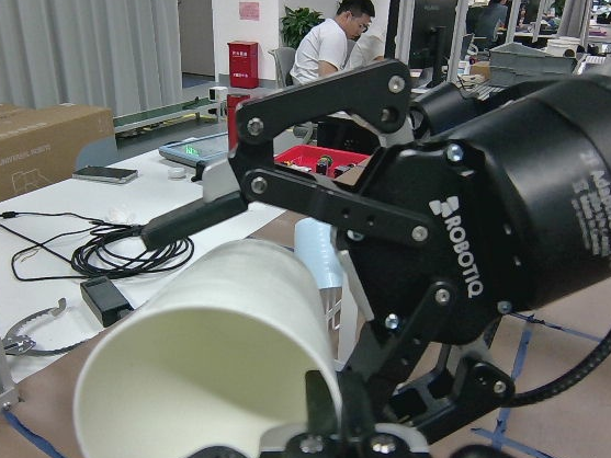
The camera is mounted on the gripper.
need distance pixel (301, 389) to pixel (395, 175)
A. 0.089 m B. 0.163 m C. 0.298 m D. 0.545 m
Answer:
A
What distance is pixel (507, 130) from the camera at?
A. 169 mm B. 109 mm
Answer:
A
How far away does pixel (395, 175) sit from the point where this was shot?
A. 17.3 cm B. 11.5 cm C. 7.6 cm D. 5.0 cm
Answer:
A
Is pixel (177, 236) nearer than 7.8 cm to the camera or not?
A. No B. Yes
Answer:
A
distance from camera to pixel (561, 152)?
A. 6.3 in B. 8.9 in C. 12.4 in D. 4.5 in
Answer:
A
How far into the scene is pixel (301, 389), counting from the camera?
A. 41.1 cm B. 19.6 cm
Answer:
B
